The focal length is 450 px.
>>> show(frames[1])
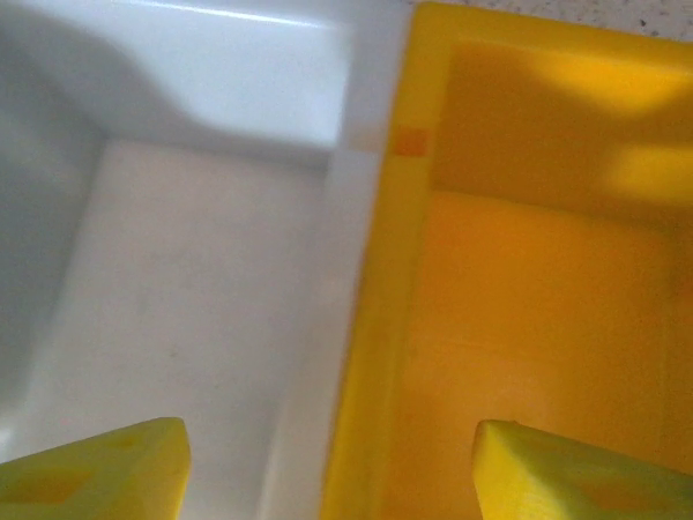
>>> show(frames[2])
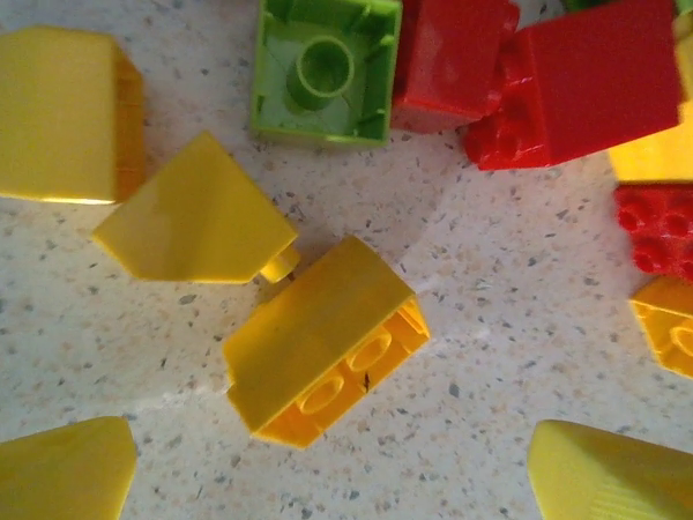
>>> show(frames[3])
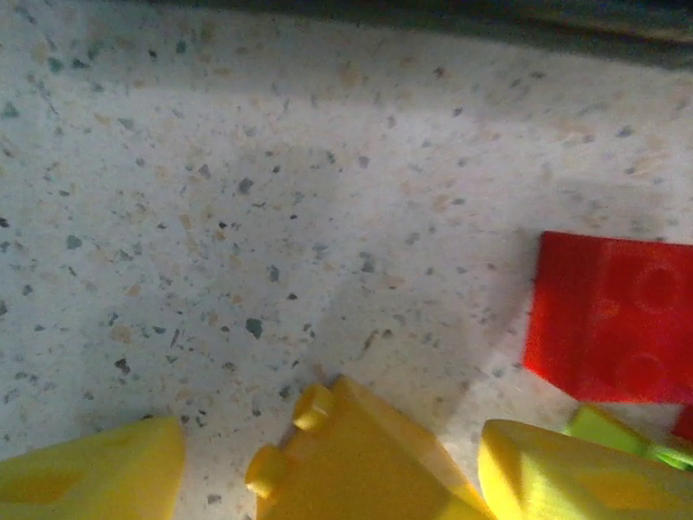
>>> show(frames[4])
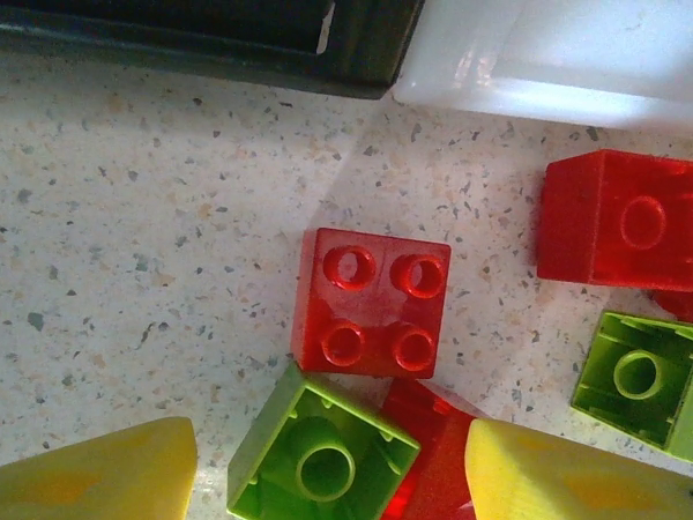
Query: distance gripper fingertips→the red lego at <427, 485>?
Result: Straight-line range from the fingertips to the red lego at <427, 485>: 2.6cm.
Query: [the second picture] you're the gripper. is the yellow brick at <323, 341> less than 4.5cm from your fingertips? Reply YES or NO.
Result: YES
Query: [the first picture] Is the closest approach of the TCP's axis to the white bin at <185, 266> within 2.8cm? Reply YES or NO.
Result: NO
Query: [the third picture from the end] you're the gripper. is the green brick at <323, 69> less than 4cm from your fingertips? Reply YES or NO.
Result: NO
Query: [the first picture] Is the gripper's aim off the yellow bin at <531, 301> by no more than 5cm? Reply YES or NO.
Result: NO
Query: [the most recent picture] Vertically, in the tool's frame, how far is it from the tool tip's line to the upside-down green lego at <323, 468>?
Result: In the tool frame, the up-or-down offset from the tool line to the upside-down green lego at <323, 468> is 1.3cm down.
